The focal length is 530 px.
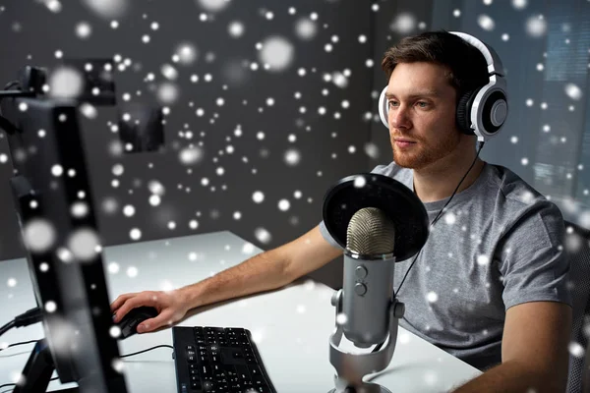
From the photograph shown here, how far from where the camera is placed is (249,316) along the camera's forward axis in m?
1.15

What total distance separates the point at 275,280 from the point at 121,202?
104 cm

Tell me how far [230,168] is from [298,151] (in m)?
0.35

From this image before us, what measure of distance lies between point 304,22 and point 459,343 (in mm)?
1672

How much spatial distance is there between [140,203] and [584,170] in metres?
1.66

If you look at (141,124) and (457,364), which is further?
(141,124)

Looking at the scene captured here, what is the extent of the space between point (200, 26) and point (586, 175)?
1.55 m

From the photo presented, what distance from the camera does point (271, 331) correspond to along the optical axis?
1.08 m

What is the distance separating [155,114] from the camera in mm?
2100

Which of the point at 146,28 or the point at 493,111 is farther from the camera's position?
the point at 146,28

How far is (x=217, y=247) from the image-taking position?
5.42 ft

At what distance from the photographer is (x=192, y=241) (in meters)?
1.70

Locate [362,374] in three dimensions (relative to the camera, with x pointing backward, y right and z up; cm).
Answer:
(-77, 10, -26)

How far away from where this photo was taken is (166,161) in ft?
7.11

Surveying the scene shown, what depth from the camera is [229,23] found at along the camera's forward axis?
7.19 ft

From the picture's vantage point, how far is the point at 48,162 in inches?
18.9

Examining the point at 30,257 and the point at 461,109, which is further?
the point at 461,109

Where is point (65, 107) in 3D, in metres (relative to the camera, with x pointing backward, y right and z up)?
(-0.45, -0.20, 0.08)

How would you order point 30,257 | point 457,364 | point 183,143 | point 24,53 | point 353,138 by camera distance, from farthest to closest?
1. point 353,138
2. point 183,143
3. point 24,53
4. point 457,364
5. point 30,257

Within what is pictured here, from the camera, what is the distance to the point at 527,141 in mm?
1984

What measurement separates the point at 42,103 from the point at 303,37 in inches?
78.7

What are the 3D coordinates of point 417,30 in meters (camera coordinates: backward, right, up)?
(-2.37, 0.55, 0.75)

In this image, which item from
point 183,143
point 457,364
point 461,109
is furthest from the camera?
point 183,143
